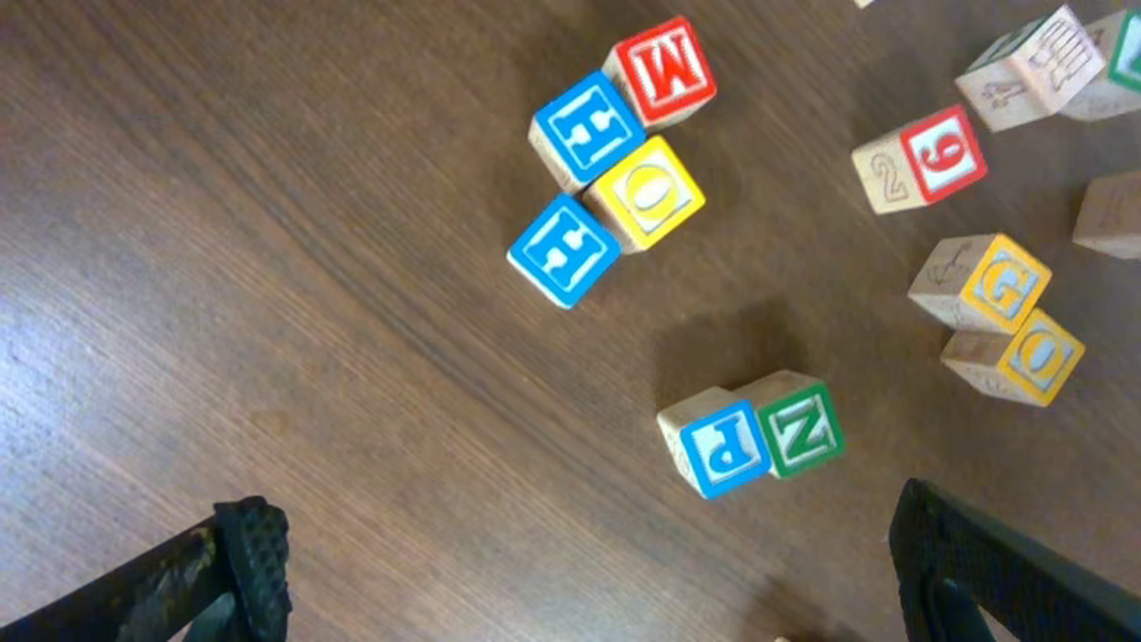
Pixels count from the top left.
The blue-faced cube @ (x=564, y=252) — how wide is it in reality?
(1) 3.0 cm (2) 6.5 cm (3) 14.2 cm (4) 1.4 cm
1

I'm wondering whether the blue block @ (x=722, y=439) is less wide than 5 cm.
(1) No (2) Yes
2

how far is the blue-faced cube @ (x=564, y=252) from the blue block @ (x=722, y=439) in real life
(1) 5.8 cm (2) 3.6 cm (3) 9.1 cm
3

